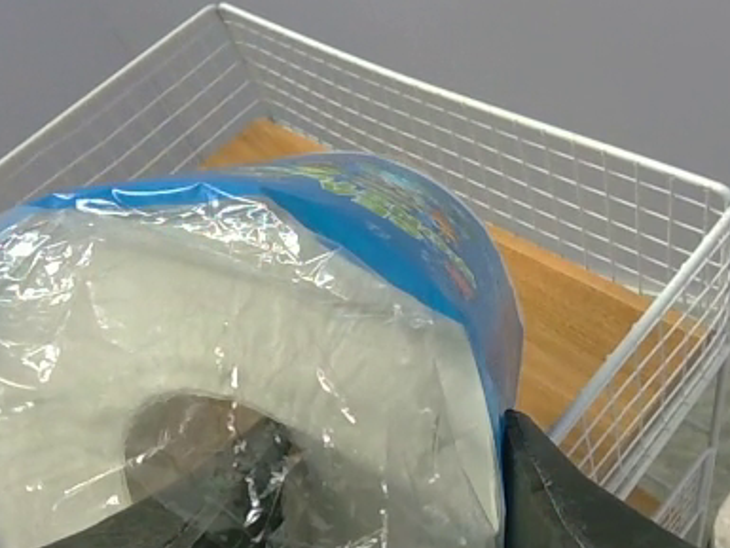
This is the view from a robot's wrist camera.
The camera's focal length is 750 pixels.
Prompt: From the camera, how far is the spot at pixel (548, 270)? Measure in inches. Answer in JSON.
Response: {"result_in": 12.4}

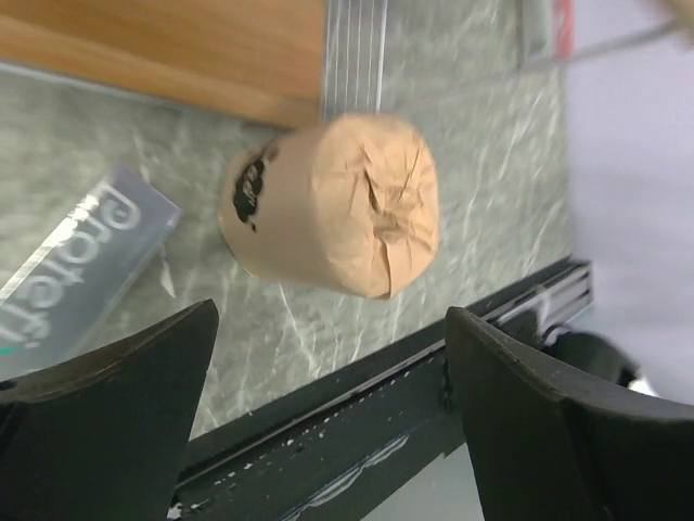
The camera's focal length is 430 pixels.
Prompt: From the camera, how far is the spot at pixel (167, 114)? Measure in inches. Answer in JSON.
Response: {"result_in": 10.8}

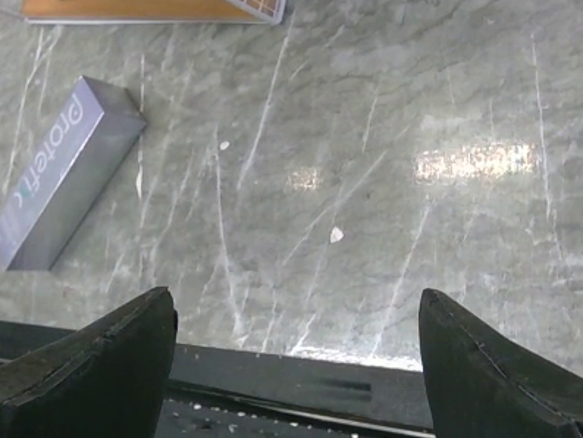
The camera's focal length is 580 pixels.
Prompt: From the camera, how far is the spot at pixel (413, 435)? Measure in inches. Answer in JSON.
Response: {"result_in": 11.7}

